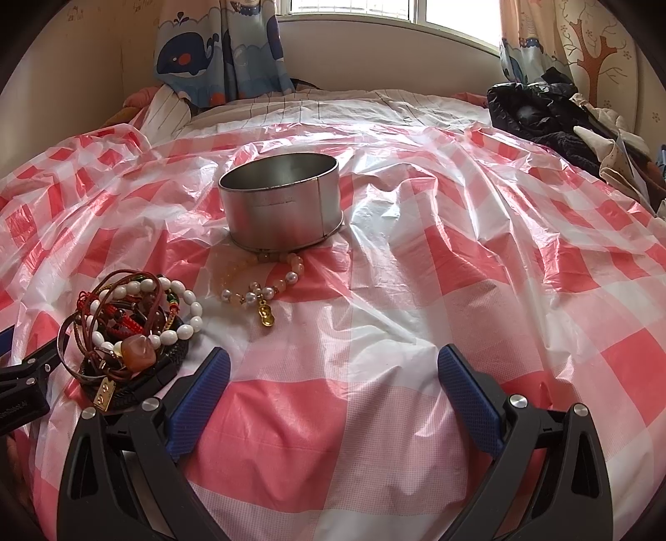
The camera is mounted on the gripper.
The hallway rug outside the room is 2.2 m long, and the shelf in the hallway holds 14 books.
camera to the round metal tin at (282,199) distance pls Answer: 15.8 cm
How far into the scene is point (231,443), counting from the camera? Answer: 7.9 cm
Estimate the distance between the camera and point (477,250). Answer: 14.4 cm
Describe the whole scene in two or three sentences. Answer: A red-and-white checked plastic sheet is spread out below a window with printed curtains, with a round silver container, a beaded bracelet and a pile of mixed bracelets on it. The dark jaws of a gripper reach in from the bottom of the view. A heap of black and beige fabric items sits at the back right.
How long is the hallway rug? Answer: The hallway rug is 2.2 m long.
Camera-wise, the red-and-white checked plastic sheet at (416,292) or point (510,131), which is closer? Answer: the red-and-white checked plastic sheet at (416,292)
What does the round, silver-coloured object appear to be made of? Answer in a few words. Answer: Shiny metal
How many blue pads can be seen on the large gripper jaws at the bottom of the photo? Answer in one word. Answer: Two
